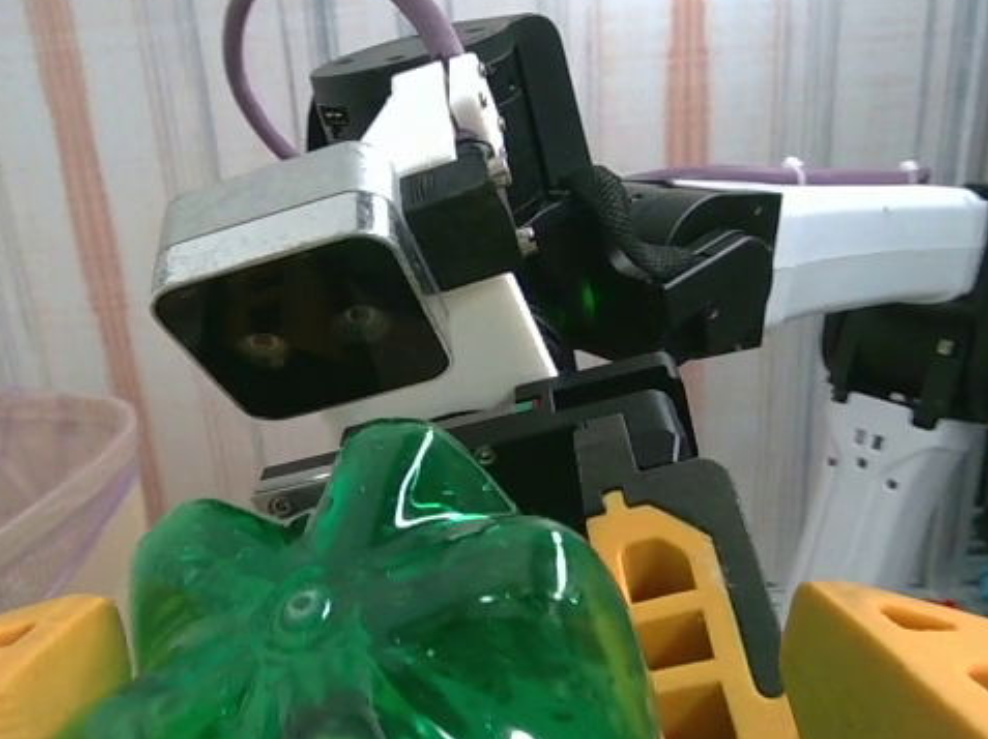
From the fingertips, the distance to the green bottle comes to 2.1 cm.
